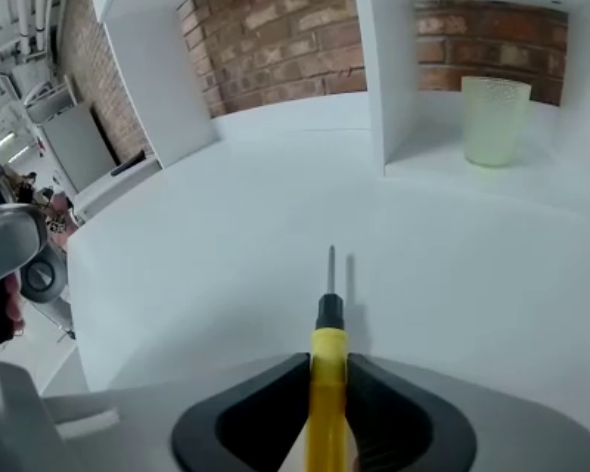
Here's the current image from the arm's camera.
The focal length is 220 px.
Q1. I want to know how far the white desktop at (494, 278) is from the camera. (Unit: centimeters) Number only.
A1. 11.7

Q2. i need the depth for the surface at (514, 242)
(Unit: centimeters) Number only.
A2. 13.1

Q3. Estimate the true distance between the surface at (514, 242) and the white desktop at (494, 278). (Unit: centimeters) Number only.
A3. 4.9

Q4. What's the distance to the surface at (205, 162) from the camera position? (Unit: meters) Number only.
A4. 0.574

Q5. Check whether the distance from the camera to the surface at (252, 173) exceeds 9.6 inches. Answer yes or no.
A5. yes

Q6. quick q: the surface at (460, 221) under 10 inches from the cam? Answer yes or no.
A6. yes

